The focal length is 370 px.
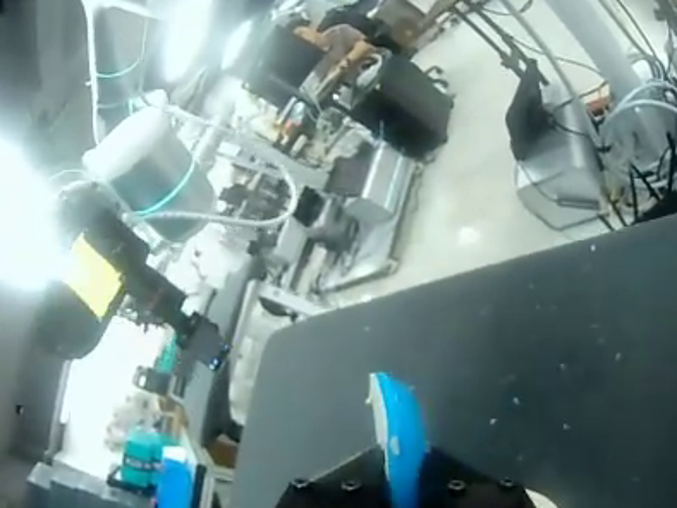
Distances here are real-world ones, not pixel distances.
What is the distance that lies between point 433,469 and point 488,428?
123 mm

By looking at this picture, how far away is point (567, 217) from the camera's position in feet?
2.802

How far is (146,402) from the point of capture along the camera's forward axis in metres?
4.322

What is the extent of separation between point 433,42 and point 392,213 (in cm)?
251.4

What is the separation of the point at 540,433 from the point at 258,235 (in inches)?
152.45

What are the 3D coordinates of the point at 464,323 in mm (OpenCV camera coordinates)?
(88, 48, 240)

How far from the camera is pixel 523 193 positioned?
33.88 inches

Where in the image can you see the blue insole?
(396, 431)

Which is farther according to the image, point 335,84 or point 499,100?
point 335,84

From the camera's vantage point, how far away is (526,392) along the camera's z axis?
0.556 feet

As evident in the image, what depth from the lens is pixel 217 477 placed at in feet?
3.502

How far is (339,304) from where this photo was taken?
2.209 m

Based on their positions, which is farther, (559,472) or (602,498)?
(559,472)

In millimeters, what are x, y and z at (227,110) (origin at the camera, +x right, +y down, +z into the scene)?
(-625, -798, 1828)

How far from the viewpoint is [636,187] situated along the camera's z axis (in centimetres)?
68.7

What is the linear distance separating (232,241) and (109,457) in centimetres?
357.0

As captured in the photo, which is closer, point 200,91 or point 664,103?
point 664,103

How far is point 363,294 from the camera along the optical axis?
2.006 meters
